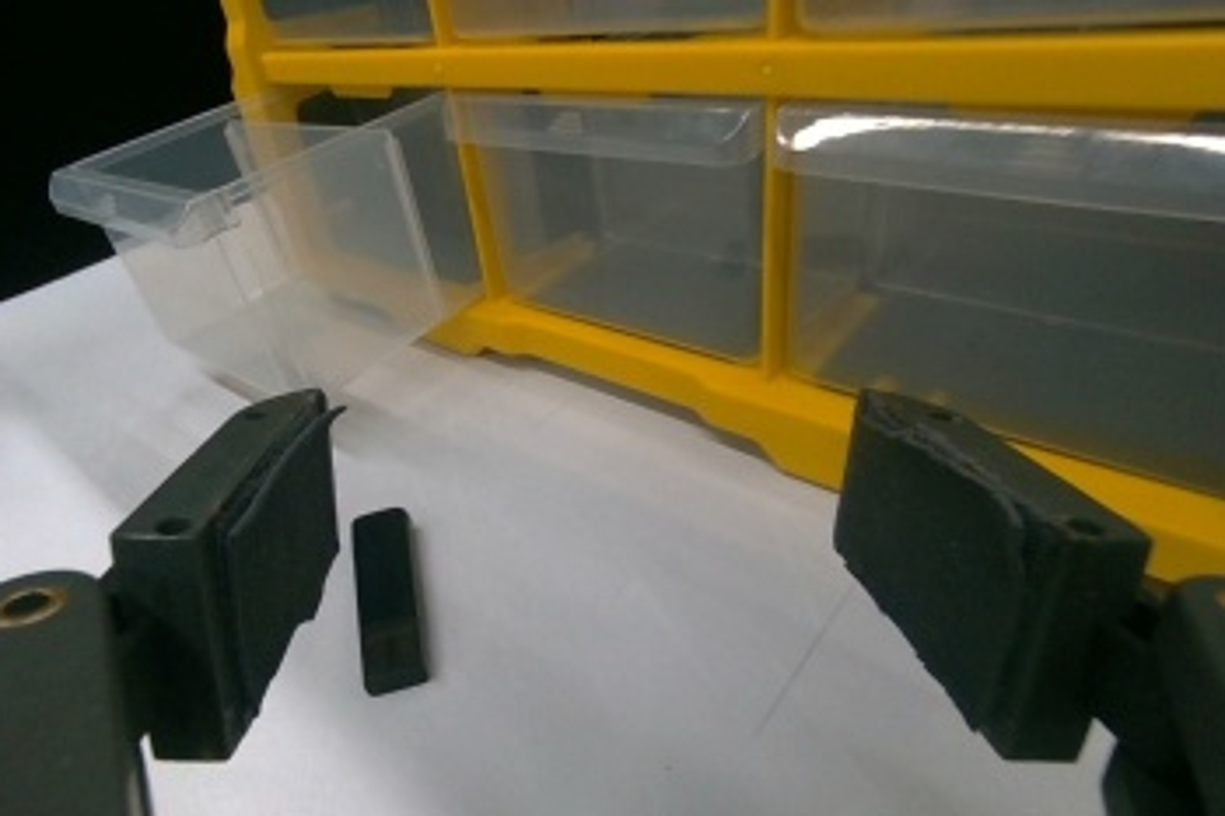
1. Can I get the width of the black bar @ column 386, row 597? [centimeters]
1.7 centimeters.
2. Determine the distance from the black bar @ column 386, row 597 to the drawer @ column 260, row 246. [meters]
0.113 meters.
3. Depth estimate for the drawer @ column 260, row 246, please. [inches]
9.2 inches.
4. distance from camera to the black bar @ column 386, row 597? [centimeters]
20.7 centimeters.
